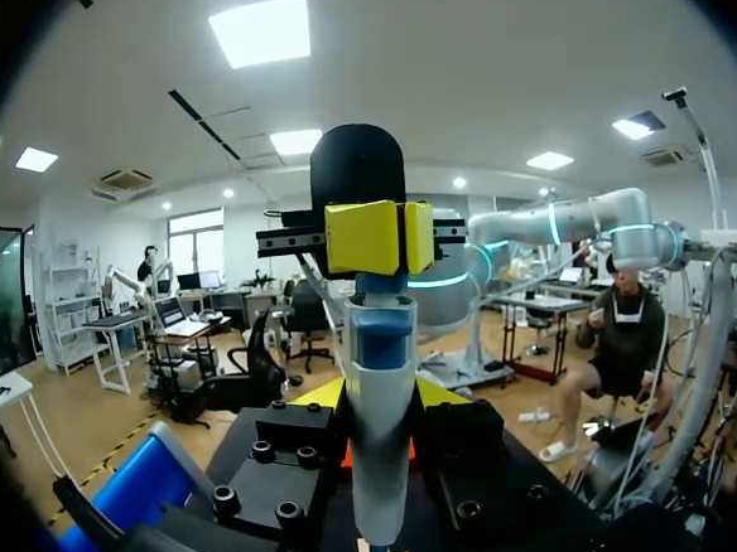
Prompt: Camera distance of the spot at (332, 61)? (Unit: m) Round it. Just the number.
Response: 1.47

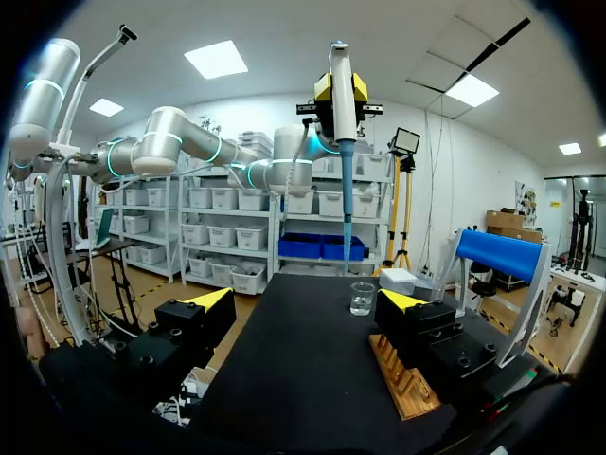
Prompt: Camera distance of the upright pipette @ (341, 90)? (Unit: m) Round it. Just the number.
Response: 0.18

